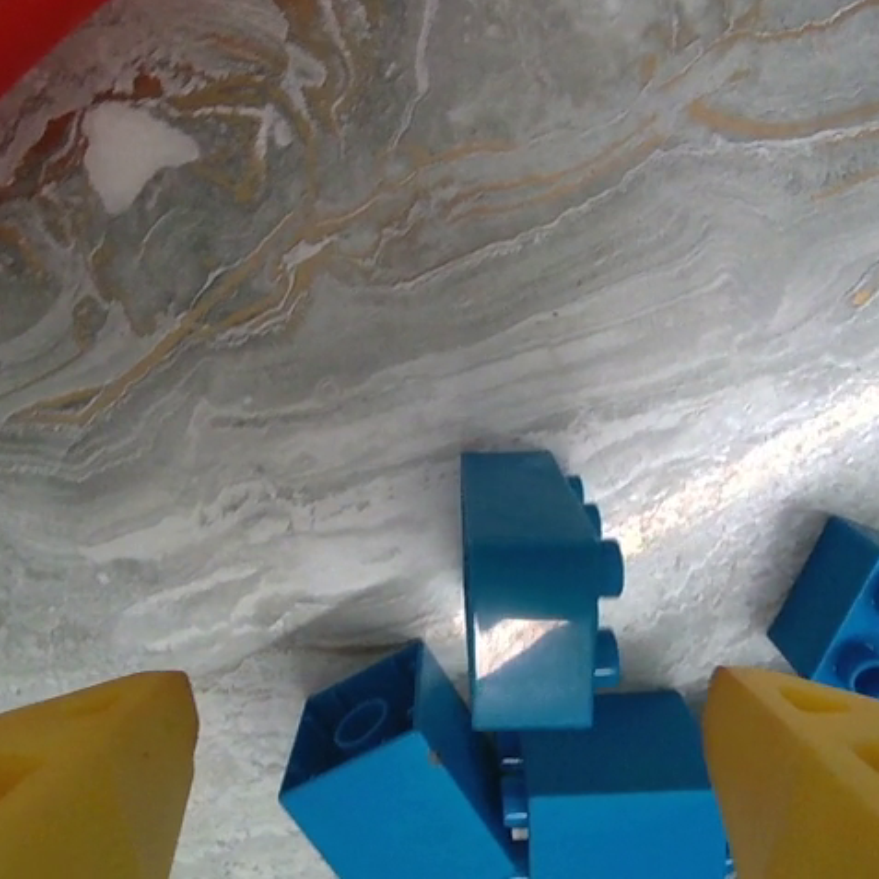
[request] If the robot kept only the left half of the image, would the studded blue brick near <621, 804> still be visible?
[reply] No.
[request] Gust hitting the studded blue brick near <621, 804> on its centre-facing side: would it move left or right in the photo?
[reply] Right.
